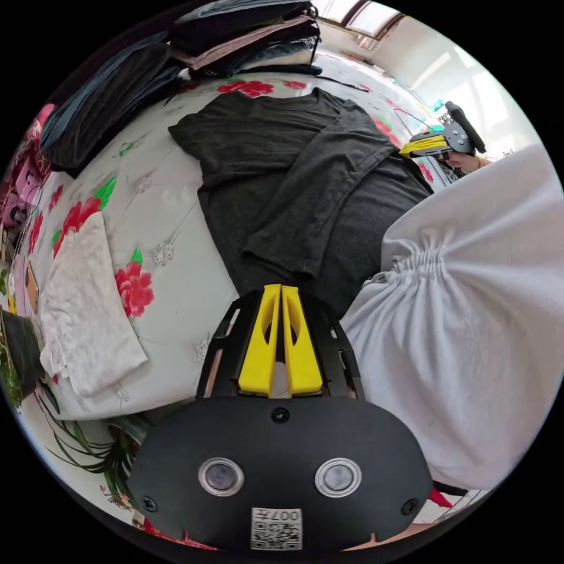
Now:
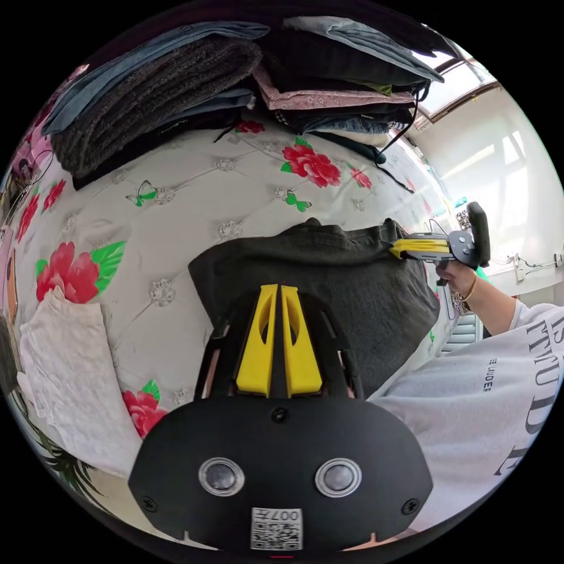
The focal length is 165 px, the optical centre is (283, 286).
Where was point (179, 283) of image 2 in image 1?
[154, 174]
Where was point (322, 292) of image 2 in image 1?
[266, 144]
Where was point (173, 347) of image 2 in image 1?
[151, 213]
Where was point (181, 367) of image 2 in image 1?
[157, 224]
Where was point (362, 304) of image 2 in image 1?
[313, 149]
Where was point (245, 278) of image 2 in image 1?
[197, 150]
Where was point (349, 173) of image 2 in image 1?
[284, 84]
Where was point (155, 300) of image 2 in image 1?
[138, 191]
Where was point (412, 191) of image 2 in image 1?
[367, 91]
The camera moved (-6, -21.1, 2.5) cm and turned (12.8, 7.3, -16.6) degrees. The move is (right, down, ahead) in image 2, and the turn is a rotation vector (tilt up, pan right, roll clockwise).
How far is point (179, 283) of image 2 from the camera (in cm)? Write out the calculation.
In image 1: (154, 174)
Lens distortion: too large to triangulate
Depth: about 19.3 cm
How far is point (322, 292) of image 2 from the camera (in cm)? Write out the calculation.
In image 1: (266, 144)
Lens distortion: too large to triangulate
Depth: about 25.9 cm
